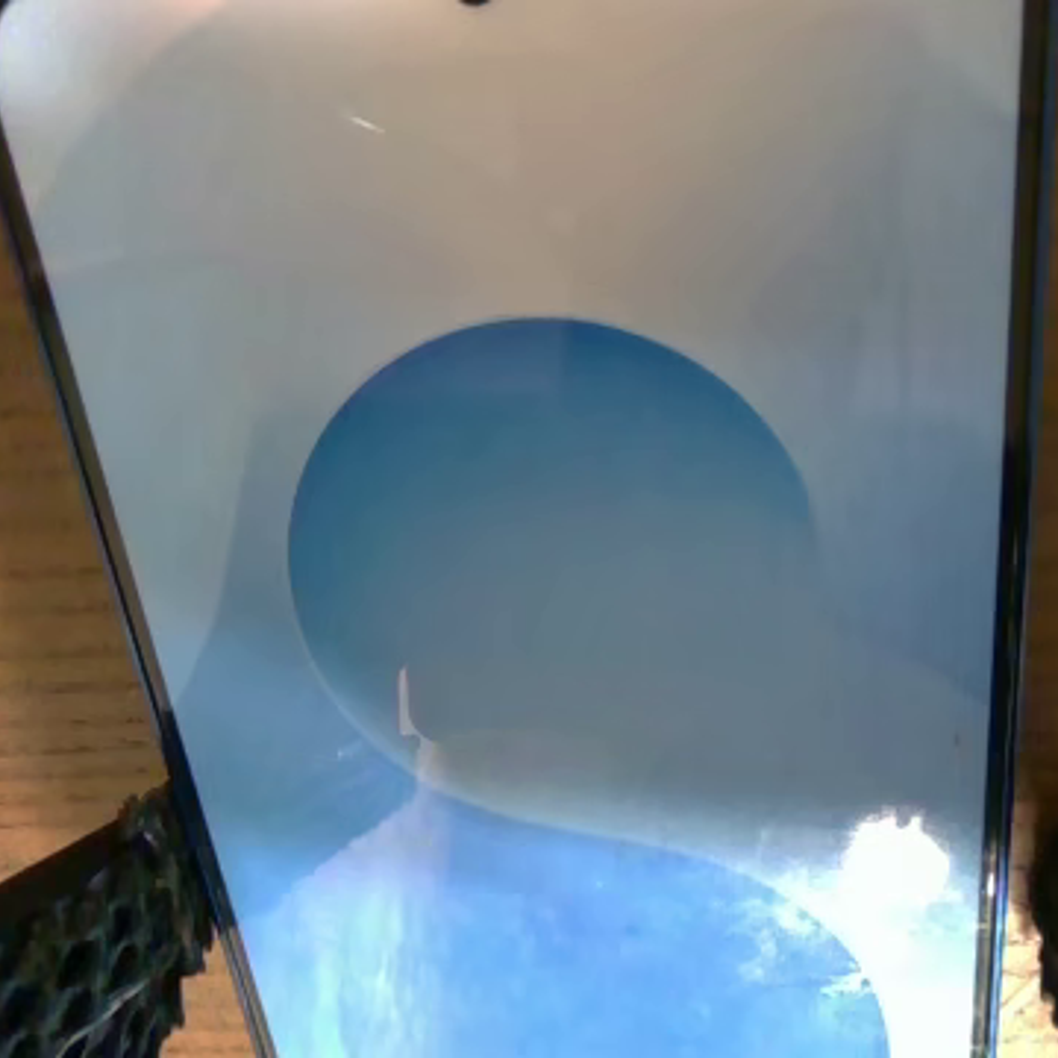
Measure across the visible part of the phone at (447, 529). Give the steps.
Physical size: about 8.1 cm
Edges: (101, 529), (1024, 529)
Apparent size = 1024 - 101 = 923 px
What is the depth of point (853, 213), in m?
0.071
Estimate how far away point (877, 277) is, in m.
0.073
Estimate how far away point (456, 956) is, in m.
0.097
